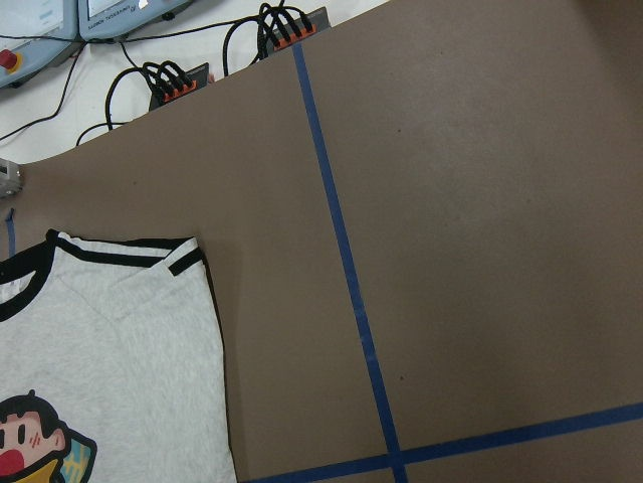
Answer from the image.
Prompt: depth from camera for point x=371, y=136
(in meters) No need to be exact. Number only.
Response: 0.43

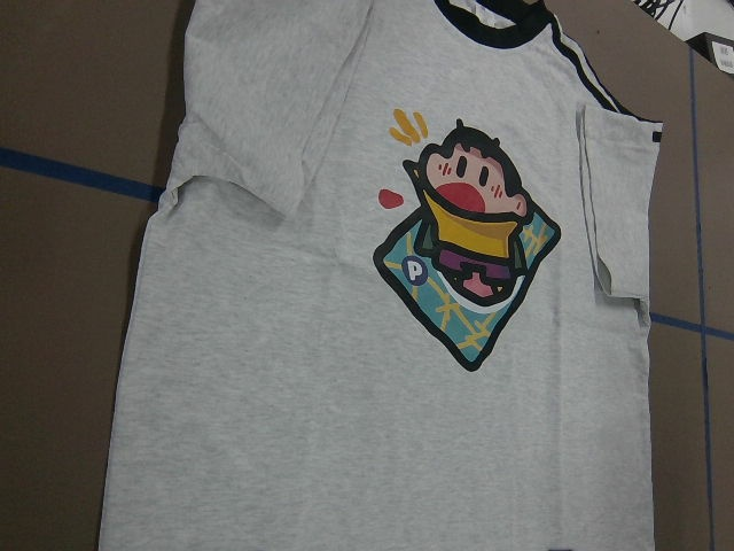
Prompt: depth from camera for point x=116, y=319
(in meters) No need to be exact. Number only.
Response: 0.31

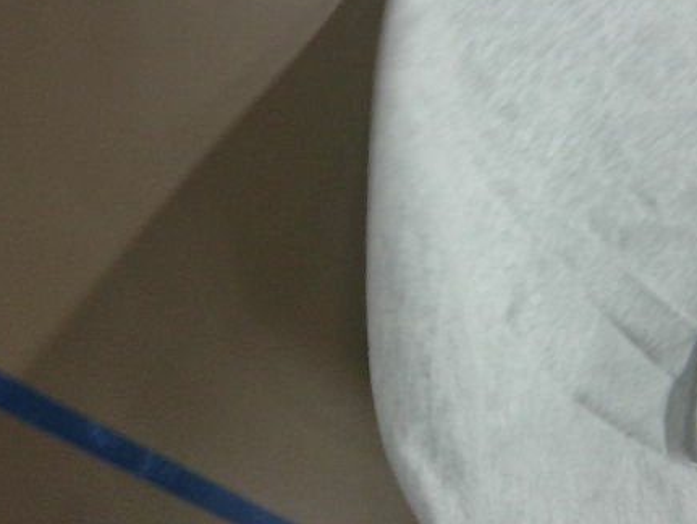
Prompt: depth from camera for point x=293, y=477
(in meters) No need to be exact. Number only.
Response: 0.28

